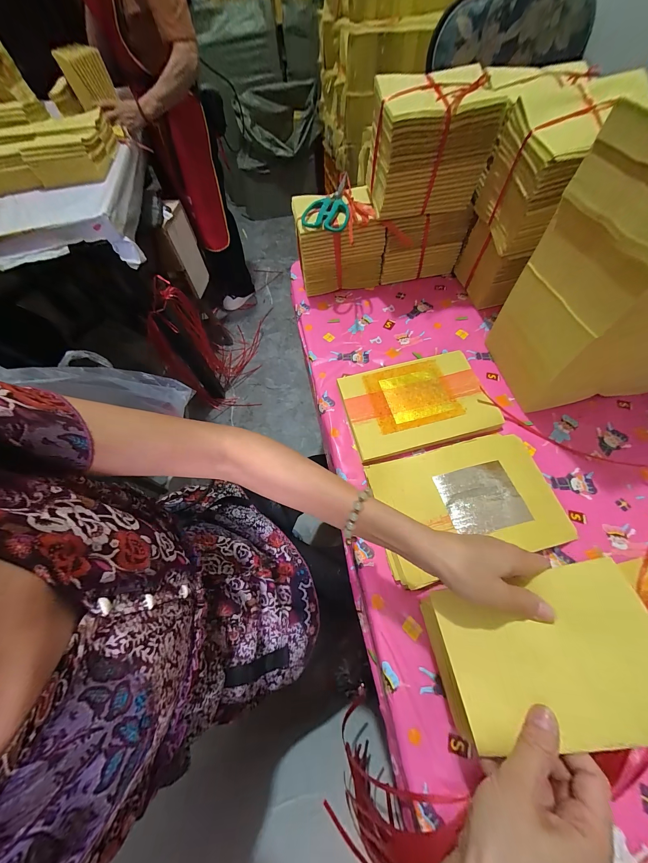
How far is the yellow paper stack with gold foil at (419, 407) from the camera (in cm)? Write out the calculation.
Edges: (356, 448), (500, 411)
Actual size: about 24.9 cm
Apparent size = sqrt((500 - 356)^2 + (448 - 411)^2) = 149 px
Focal length: about 290 px
Depth = focal length * actual size / apparent size = 290 * 24.9 / 149 = 48.5 cm
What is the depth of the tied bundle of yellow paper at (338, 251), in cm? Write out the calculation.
Edges: (355, 187), (370, 288)
Actual size: about 21.3 cm
Apparent size = sqrt((370 - 355)^2 + (288 - 187)^2) = 102 px
Depth = focal length * actual size / apparent size = 290 * 21.3 / 102 = 60.6 cm
